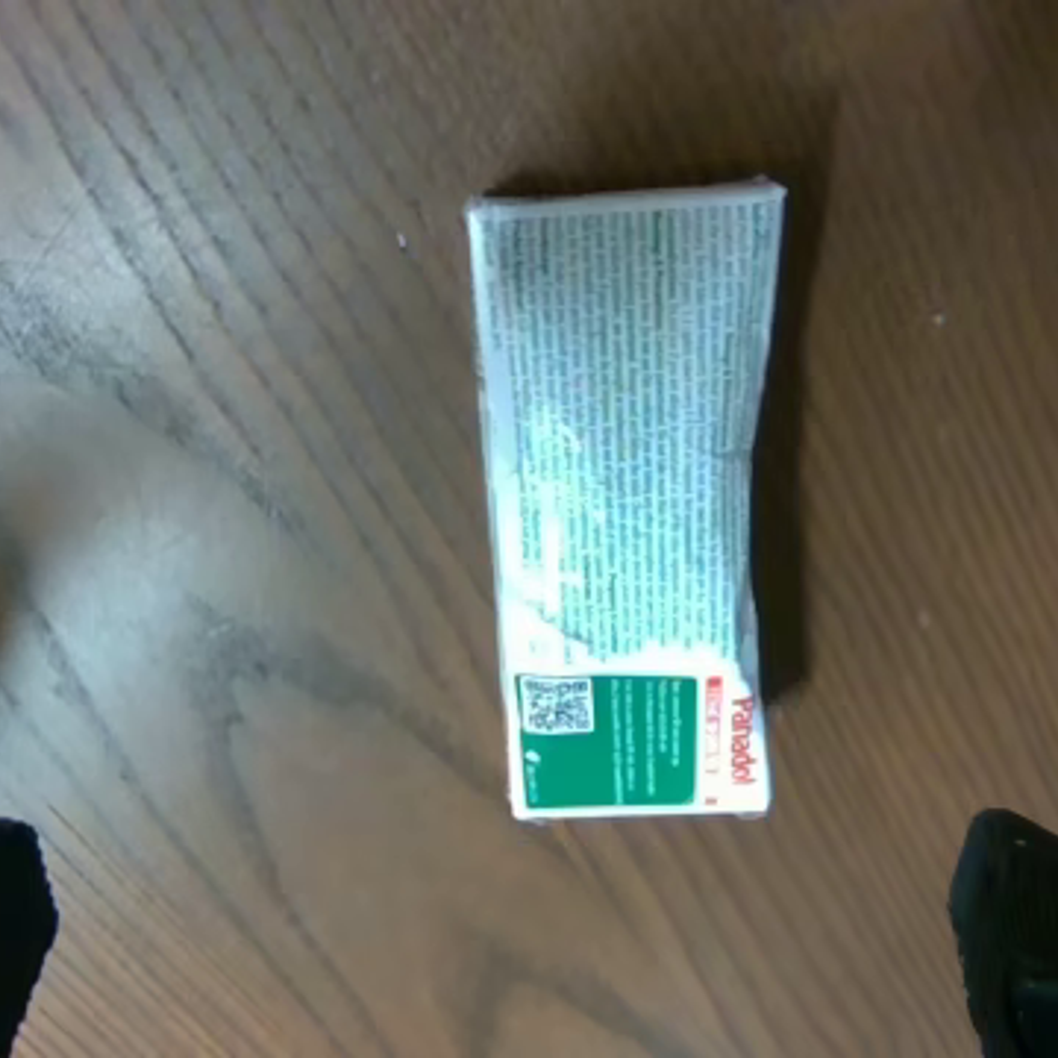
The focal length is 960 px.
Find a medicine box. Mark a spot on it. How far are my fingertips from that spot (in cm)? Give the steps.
Where the fingertips would meet: pixel (467, 868), depth ≈ 9.5 cm
Medicine box: pixel (633, 504), depth ≈ 16.0 cm
Forward = object depth - fingertip depth = 16.0 - 9.5 = 6.5 cm
Right of the fingertips ≈ 2.7 cm
Down from the fingertips ≈ -3.8 cm
Distance = √(forward² + right² + down²) = √(6.5² + 2.7² + (-3.8)²) = 8.0 cm
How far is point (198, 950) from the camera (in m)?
0.250
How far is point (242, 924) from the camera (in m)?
0.245
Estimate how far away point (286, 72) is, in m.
0.162
